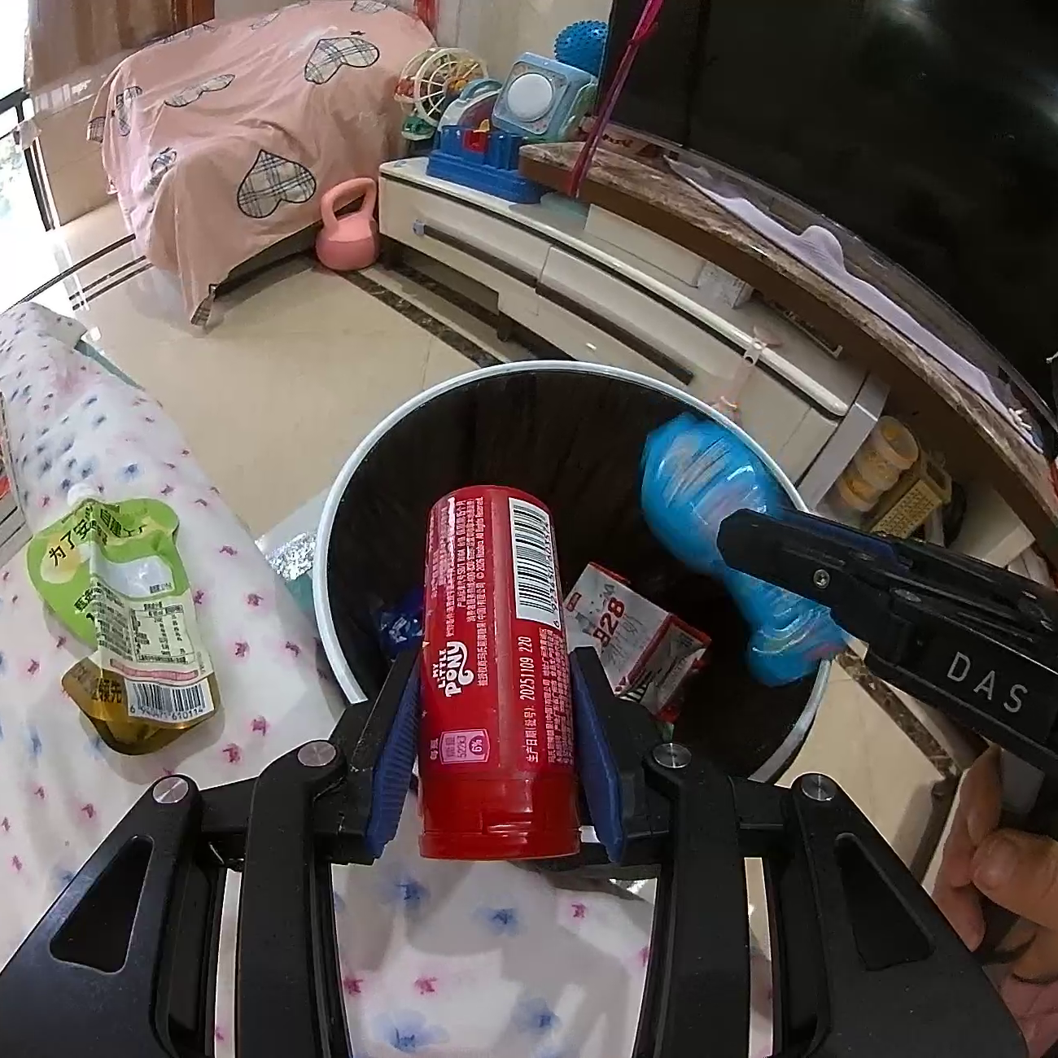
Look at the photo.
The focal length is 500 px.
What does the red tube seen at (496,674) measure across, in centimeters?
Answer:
3.1
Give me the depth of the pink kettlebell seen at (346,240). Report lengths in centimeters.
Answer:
112.0
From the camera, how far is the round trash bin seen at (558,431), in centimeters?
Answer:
24.8
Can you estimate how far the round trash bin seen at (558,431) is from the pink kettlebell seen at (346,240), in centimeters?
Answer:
120.8
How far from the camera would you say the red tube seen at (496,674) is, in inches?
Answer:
3.8
